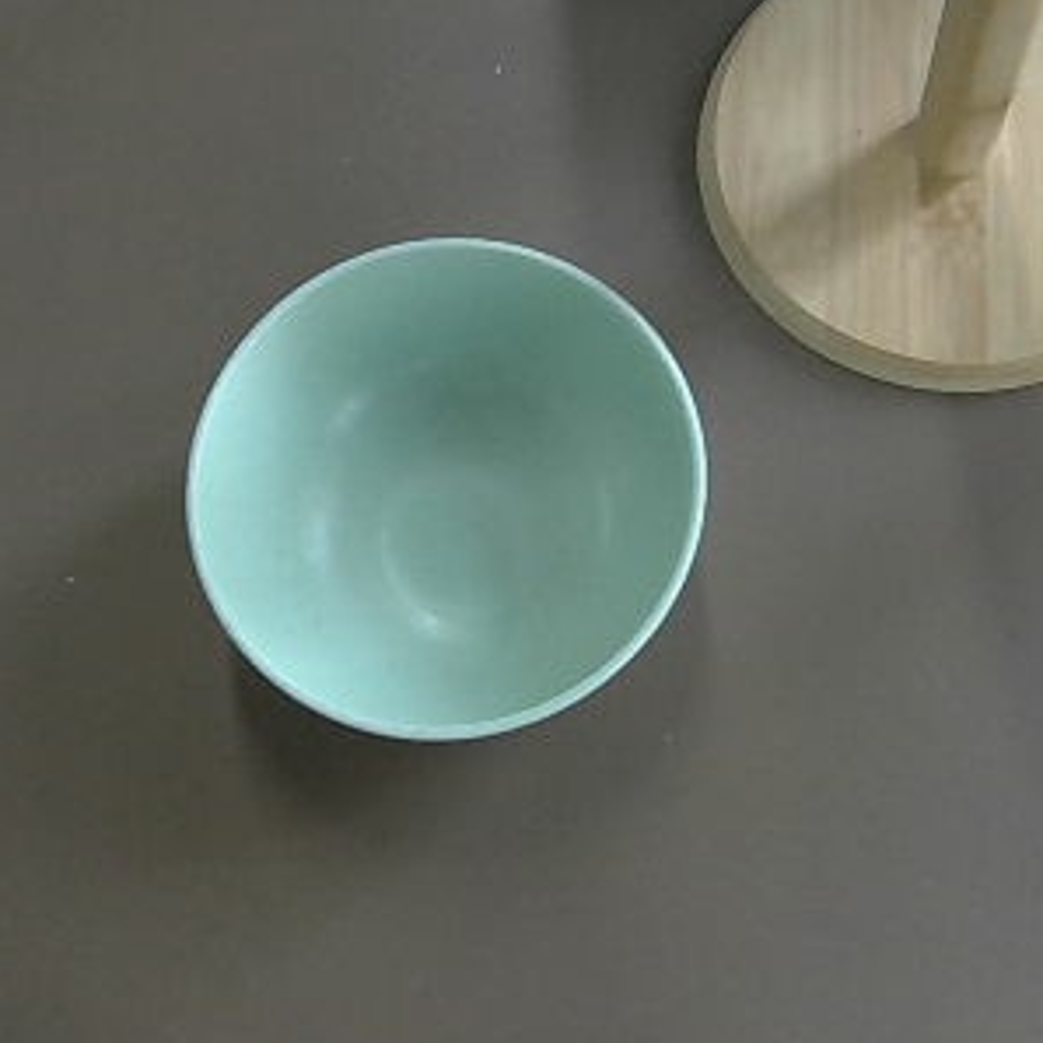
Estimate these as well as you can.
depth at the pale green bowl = 18.2 in
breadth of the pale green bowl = 5.2 in
